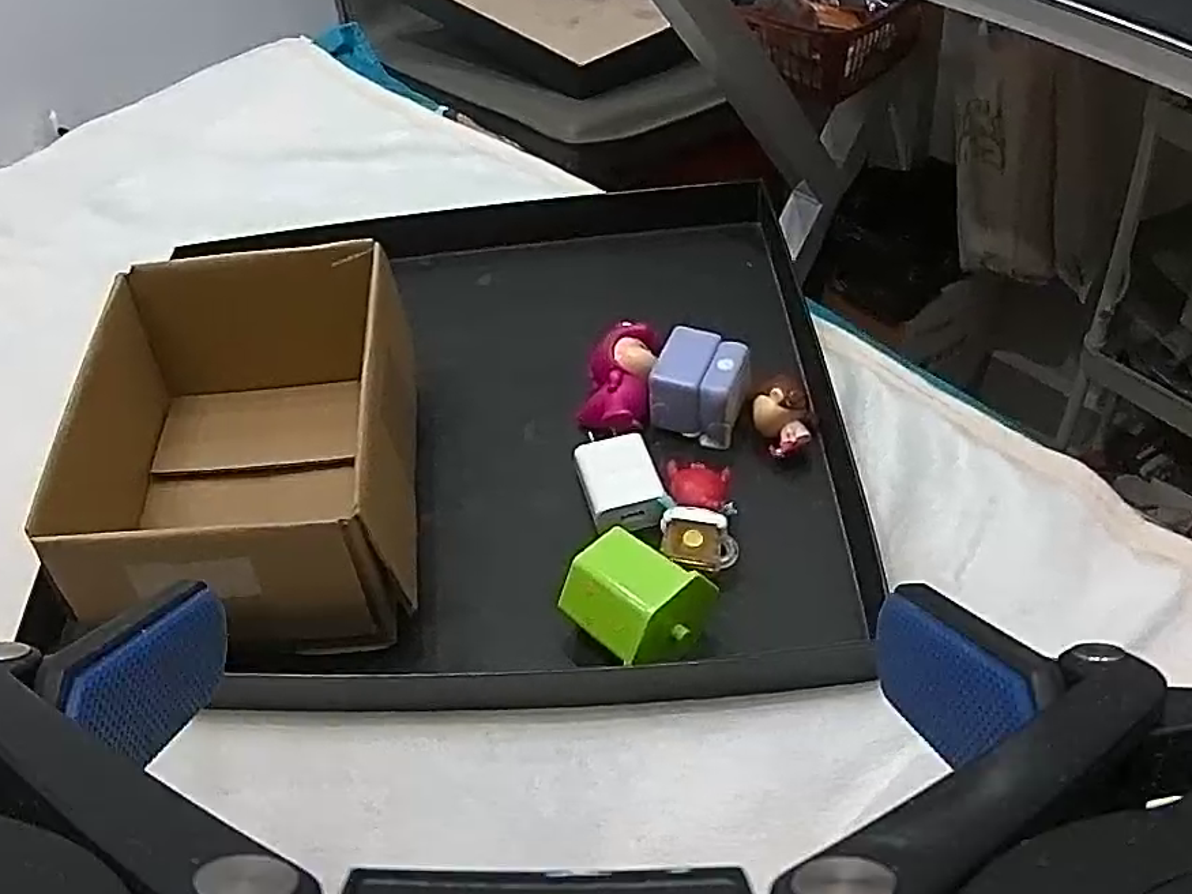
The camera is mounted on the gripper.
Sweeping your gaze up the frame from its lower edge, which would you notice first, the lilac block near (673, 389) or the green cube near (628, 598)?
the green cube
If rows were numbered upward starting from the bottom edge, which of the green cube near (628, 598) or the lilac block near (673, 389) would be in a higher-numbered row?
the lilac block
